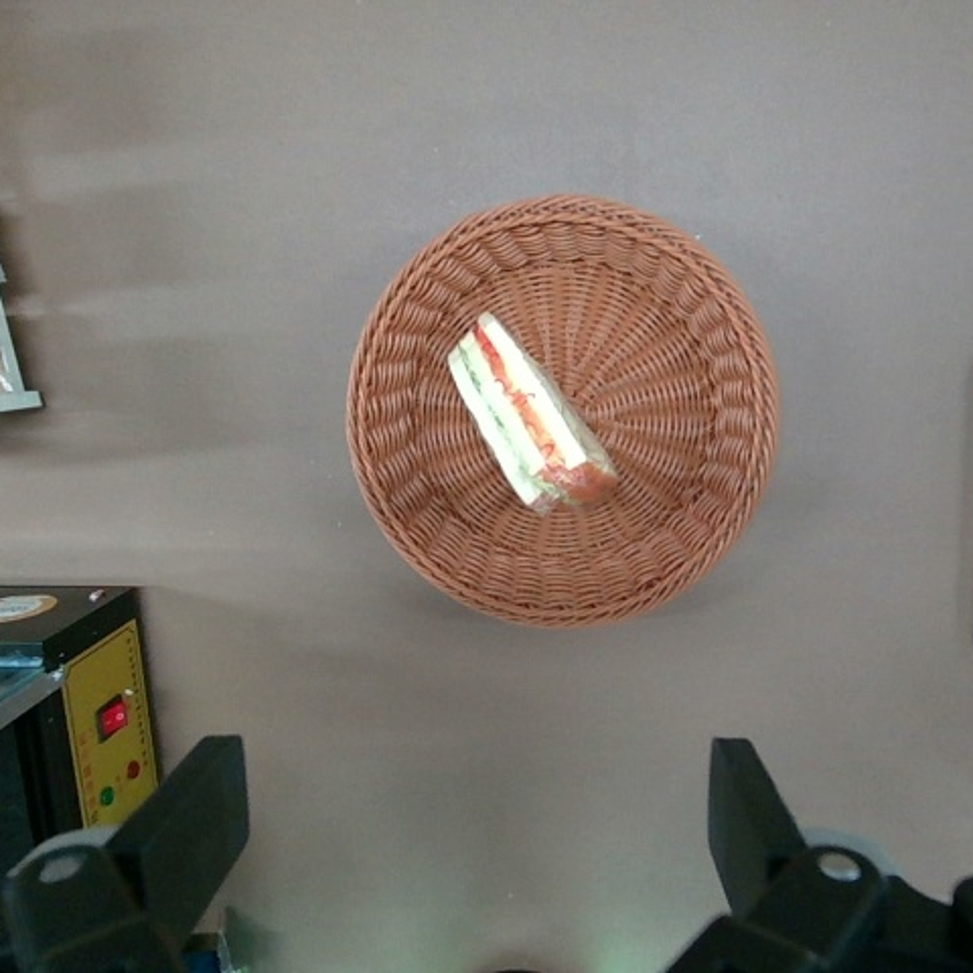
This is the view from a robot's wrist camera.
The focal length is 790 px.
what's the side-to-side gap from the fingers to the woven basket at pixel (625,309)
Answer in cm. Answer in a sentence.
Laterally, the woven basket at pixel (625,309) lies away from the gripper tips by 7.3 cm right.

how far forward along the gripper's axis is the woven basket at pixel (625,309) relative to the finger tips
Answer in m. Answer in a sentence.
Ignoring sideways offset, the woven basket at pixel (625,309) is ahead of the fingertips along the approach axis by 0.416 m.

